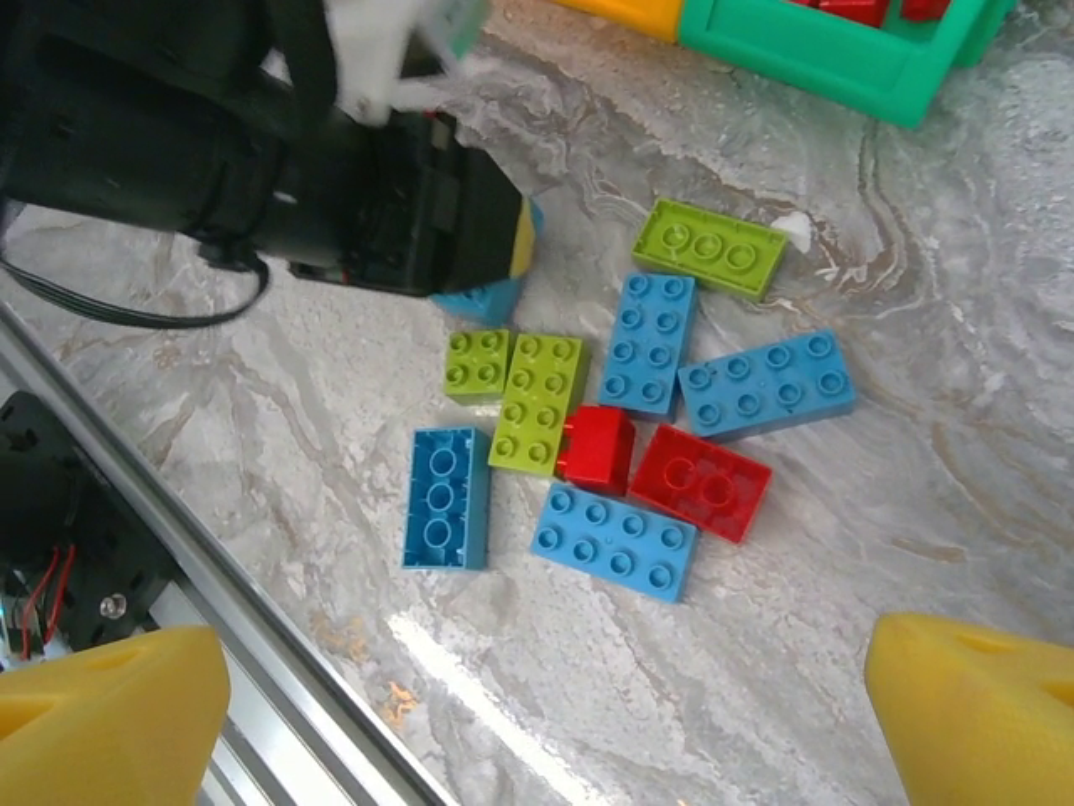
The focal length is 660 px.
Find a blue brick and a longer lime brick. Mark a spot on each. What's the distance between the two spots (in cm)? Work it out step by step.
Blue brick: at (625, 544), depth ≈ 26.4 cm
Longer lime brick: at (732, 256), depth ≈ 29.8 cm
Gap in the image plane ≈ 13.5 cm
Depth gap = 29.8 - 26.4 = 3.4 cm
Straight-line distance = √(gap in the image plane² + depth gap²) = √(13.5² + 3.4²) = 13.9 cm
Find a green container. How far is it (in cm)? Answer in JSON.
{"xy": [885, 71], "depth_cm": 26.6}
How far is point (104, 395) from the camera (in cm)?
42.0
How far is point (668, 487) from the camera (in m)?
0.263
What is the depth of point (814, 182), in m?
0.303
